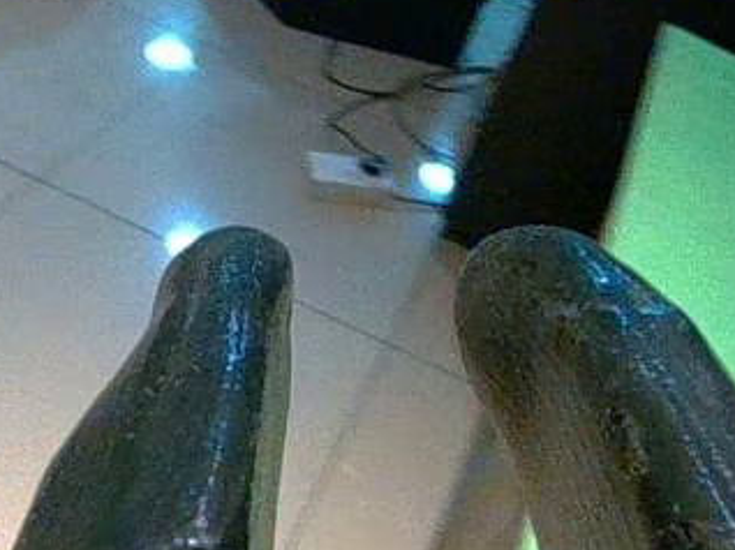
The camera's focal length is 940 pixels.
How far does point (320, 479) lie from the point of view of this shot, in centimetres? -> Around 97.5 centimetres
How far does point (105, 403) lie from the point of view of this shot, in centimetres? -> Around 7.2 centimetres
How far does point (692, 419) lie from the point of view of this shot, in centimetres? -> Around 6.8 centimetres
How far does point (583, 417) lie from the point of view of this shot, in centimetres? -> Around 7.5 centimetres
How far does point (542, 320) lie from the point of view of this shot, in centimetres? -> Around 8.4 centimetres
How far does point (655, 130) lie from the point of view of this shot, in centimetres? -> Around 62.7 centimetres
